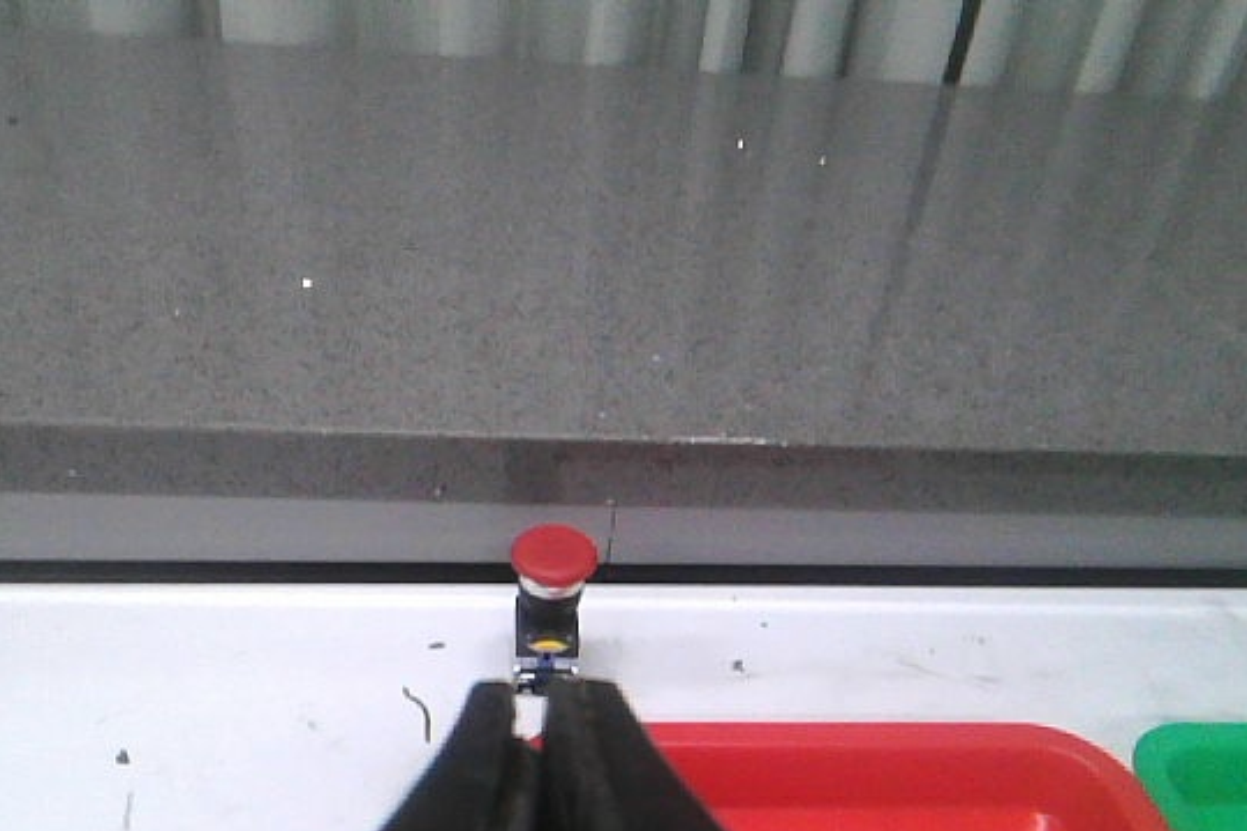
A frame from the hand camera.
Operator: will need to grip the red button, how wide is it
In centimeters, please.
Robot: Around 4 cm
Operator: Need depth of the red button from the camera. In centimeters, please.
Robot: Around 49 cm
